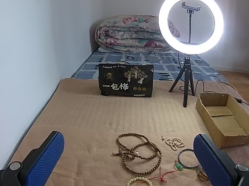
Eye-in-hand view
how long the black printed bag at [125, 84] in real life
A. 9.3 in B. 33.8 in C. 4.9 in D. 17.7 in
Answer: A. 9.3 in
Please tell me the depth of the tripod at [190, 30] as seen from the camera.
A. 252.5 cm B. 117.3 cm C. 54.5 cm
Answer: C. 54.5 cm
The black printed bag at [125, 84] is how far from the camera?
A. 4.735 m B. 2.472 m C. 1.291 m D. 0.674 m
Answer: D. 0.674 m
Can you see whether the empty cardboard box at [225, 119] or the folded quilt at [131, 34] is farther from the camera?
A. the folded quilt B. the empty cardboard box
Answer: A. the folded quilt
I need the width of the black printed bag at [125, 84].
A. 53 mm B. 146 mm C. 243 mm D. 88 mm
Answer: B. 146 mm
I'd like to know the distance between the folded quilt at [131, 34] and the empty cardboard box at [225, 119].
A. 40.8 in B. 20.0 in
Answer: A. 40.8 in
